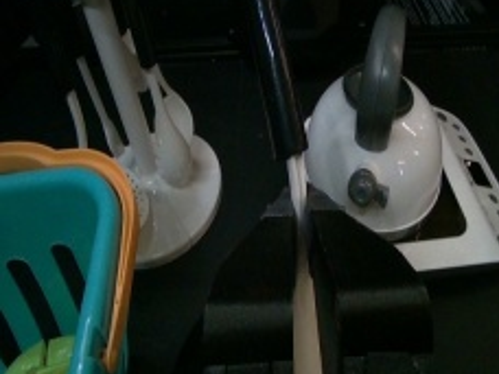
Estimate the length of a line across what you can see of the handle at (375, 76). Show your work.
Actual span ≈ 2.6 cm
Edge pixels: (361, 75), (400, 80)
Span in pixels = √((400 − 361)² + (80 − 75)²) = 39 px
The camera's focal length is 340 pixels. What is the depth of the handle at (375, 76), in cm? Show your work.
Distance from the camera = focal length × actual span ÷ span in pixels = 340 × 2.6 ÷ 39 = 22.7 cm
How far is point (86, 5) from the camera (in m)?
0.23
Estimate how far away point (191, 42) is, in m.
0.52
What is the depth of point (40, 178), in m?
0.20
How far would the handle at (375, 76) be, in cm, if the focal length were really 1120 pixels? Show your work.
Distance from the camera = focal length × actual span ÷ span in pixels = 1120 × 2.6 ÷ 39 = 74.7 cm
